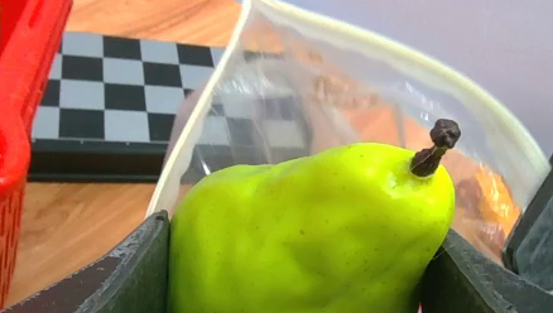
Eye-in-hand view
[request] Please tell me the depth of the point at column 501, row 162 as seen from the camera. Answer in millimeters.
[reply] About 151 millimeters from the camera.
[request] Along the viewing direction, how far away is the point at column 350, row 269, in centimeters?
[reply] I'd say 10.7 centimeters.
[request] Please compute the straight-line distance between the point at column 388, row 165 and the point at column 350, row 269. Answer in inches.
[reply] 0.9 inches or so.
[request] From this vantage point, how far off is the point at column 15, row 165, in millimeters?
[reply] Its depth is about 168 millimeters.
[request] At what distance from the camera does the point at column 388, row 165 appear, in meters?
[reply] About 0.104 meters from the camera.
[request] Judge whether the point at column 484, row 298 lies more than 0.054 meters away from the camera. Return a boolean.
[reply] true
